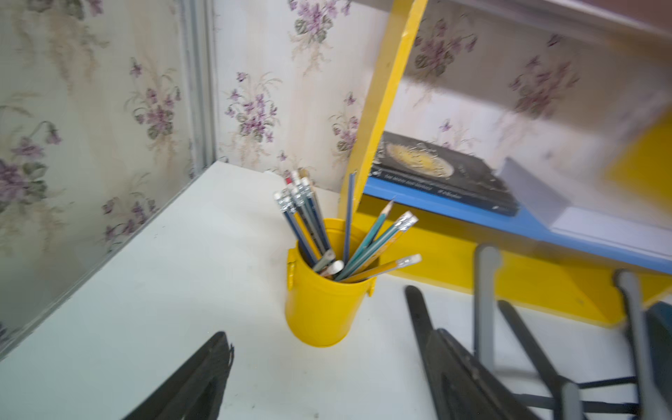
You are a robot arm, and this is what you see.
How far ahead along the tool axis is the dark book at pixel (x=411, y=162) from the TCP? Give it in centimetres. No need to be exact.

29

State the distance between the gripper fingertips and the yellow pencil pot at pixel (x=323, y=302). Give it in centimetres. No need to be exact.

15

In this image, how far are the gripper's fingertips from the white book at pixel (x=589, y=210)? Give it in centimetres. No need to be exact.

40

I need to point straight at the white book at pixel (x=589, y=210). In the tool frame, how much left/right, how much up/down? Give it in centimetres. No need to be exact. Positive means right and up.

(34, -6)

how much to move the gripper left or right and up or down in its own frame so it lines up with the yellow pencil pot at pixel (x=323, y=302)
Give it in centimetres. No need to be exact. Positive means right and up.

(-1, -10)

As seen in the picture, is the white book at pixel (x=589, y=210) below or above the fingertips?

above

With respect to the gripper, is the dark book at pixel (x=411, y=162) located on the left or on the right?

right

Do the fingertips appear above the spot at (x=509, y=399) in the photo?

yes

